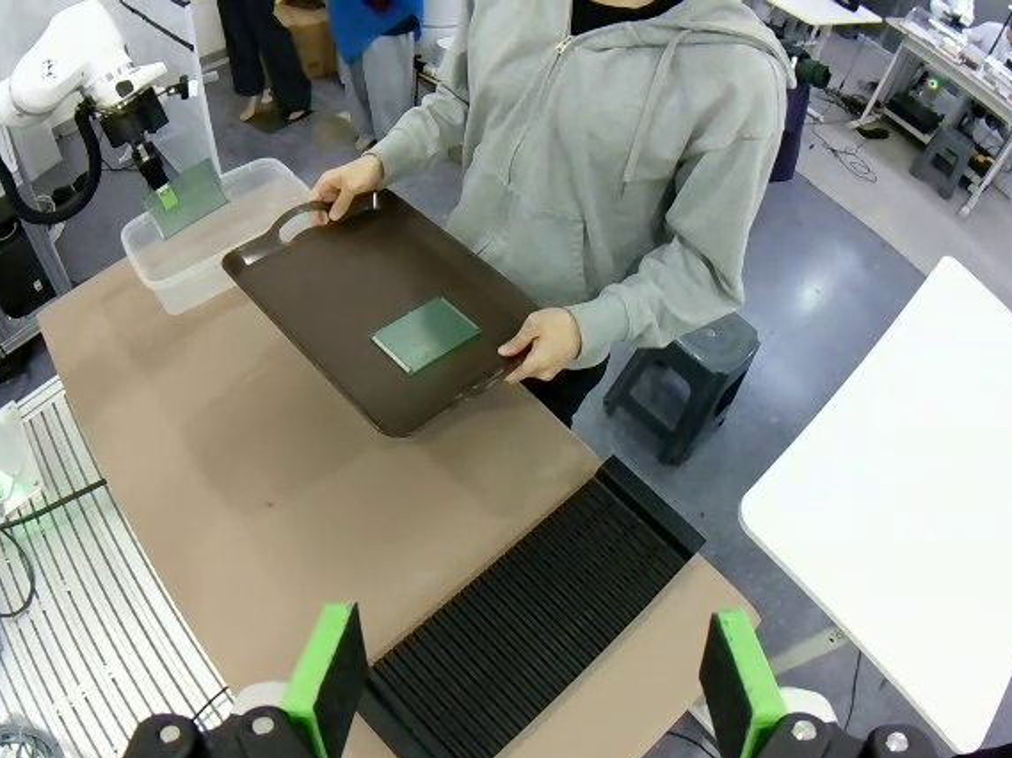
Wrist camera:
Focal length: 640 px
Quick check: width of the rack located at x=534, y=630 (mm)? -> 179 millimetres.
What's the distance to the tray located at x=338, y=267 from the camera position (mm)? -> 832 millimetres.
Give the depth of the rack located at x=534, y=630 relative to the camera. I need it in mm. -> 772 millimetres.
